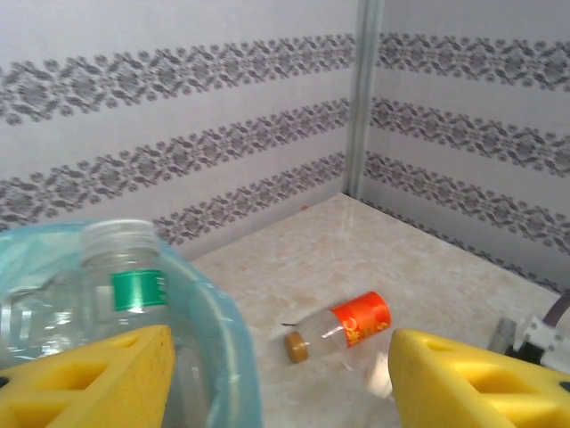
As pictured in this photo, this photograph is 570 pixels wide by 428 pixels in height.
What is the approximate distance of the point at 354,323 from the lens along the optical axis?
1.560ft

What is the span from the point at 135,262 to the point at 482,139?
688 mm

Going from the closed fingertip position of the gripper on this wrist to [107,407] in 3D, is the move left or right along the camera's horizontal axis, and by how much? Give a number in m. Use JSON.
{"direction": "left", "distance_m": 0.031}

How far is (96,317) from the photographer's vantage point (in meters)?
0.17

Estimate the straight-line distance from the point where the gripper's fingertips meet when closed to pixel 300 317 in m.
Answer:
0.48

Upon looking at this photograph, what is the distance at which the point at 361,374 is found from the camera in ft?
1.53

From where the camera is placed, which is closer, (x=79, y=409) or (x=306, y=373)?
(x=79, y=409)

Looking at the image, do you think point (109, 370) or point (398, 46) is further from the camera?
point (398, 46)

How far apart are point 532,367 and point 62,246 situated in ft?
0.82

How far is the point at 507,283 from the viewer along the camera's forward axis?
0.61m

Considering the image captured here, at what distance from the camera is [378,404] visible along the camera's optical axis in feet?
1.42

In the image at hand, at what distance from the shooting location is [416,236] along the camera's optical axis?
2.434 feet

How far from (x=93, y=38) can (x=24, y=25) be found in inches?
2.90

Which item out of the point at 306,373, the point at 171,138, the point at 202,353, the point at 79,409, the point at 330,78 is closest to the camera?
the point at 79,409

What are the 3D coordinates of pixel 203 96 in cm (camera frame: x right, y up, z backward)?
(-12.6, 20.1, -58.4)

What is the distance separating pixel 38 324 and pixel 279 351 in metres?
0.37

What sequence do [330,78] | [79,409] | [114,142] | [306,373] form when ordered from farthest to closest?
[330,78], [114,142], [306,373], [79,409]

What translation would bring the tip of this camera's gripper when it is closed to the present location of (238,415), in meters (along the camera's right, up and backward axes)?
(-0.016, -0.041, -0.039)

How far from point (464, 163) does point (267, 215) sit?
0.42m

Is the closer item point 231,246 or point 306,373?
point 306,373

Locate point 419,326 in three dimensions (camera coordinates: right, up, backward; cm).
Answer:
(21.5, -16.8, -53.4)

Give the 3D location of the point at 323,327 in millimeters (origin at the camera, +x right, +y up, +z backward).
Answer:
(62, -152, -482)

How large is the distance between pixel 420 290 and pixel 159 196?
1.570ft

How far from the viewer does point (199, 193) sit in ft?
2.14

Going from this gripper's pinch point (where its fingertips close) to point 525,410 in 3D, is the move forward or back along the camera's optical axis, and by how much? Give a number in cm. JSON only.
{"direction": "back", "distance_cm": 3.6}

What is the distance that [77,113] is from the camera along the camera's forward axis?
47.2 cm

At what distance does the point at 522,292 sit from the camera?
59.2cm
